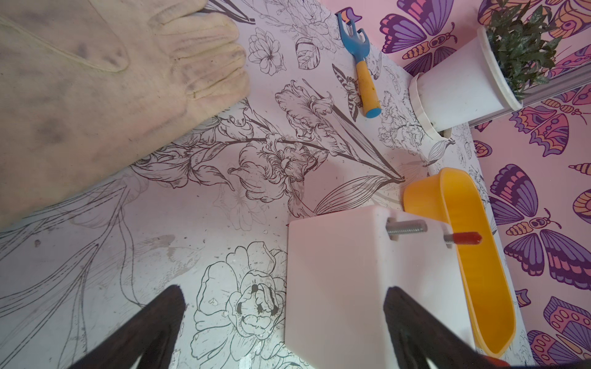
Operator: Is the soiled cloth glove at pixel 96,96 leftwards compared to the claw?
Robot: yes
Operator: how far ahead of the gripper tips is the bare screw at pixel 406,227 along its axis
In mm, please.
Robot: about 40 millimeters
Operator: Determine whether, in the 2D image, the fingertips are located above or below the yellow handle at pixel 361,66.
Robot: below
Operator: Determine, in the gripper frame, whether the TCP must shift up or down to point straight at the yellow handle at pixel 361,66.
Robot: up
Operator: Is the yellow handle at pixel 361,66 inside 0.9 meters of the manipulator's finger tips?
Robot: yes
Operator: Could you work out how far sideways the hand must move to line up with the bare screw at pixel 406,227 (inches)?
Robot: 3 inches to the right
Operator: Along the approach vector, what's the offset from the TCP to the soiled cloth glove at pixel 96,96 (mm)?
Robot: about 104 millimeters
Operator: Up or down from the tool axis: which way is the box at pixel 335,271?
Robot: down
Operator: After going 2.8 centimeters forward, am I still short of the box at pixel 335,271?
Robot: yes
